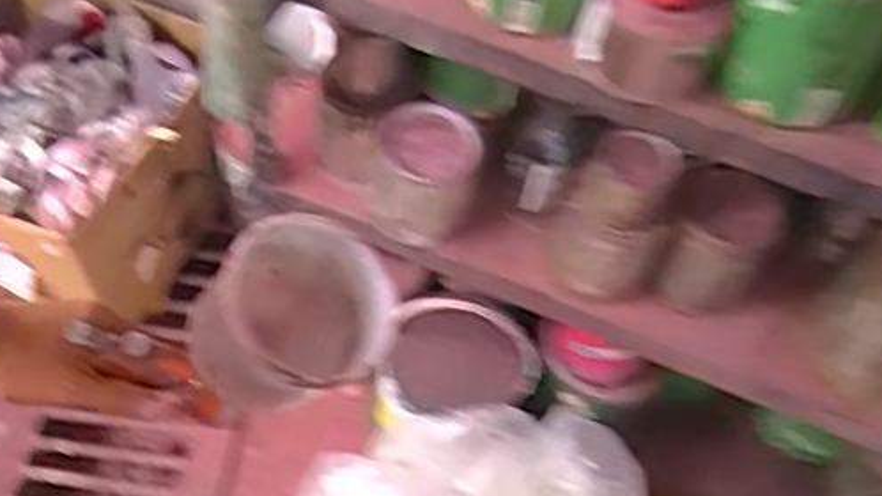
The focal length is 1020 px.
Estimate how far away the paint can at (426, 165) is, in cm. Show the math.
Endpoints: (426, 101), (426, 246)
Actual size ≈ 14.2 cm
Size in pixels = 246 - 101 = 145 px
Depth = focal length × actual size / size in pixels = 1020 × 14.2 / 145 = 99.9 cm
